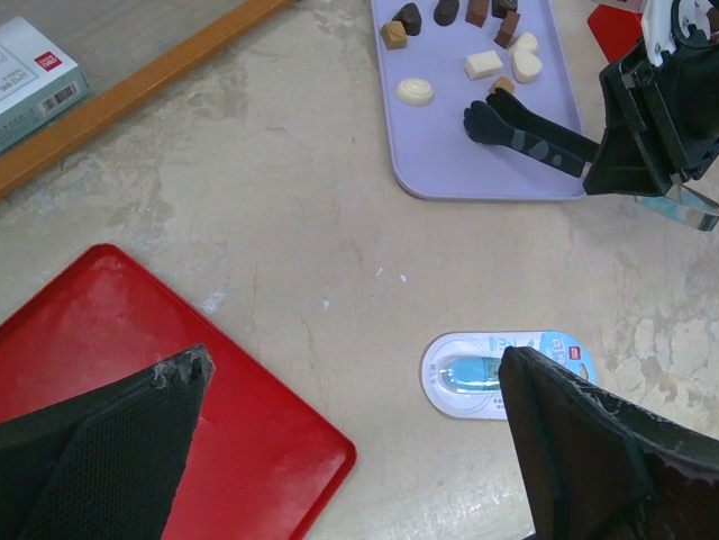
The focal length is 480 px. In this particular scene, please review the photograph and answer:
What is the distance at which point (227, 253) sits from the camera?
0.390 meters

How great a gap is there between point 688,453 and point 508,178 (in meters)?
0.430

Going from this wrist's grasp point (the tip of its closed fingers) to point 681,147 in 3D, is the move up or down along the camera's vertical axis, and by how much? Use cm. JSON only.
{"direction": "up", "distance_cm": 10.7}

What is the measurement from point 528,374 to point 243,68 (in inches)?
15.98

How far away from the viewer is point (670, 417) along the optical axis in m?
0.436

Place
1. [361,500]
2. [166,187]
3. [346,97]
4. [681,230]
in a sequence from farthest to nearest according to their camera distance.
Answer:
1. [681,230]
2. [346,97]
3. [166,187]
4. [361,500]

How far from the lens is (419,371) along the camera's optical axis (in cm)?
39.5

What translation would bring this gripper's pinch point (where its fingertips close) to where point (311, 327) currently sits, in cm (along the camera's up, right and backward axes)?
(-1.9, -3.9, -23.8)

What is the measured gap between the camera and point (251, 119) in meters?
0.429

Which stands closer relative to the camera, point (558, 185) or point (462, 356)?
point (462, 356)

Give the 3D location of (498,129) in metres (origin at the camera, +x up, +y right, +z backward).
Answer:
(0.130, 0.129, -0.441)

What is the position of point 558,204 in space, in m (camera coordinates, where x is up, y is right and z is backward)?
(0.067, 0.203, -0.479)

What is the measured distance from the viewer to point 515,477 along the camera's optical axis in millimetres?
387

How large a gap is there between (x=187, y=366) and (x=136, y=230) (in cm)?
28.2

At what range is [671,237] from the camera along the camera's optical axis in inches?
19.71

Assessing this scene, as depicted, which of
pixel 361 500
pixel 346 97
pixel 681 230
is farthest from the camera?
pixel 681 230

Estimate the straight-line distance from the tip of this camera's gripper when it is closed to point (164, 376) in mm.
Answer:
57

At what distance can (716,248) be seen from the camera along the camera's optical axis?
511mm

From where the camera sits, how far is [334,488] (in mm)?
353

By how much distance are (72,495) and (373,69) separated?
460mm

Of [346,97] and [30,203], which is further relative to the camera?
[346,97]

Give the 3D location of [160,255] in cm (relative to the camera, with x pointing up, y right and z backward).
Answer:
(1.1, -15.2, -37.8)

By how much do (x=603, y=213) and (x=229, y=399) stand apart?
405 millimetres

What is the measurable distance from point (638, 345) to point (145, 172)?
0.471 m

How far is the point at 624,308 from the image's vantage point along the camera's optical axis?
45.9 centimetres

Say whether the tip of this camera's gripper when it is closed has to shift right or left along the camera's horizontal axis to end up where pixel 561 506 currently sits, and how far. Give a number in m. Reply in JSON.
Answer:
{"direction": "right", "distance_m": 0.046}

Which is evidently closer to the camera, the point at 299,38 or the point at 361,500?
the point at 361,500
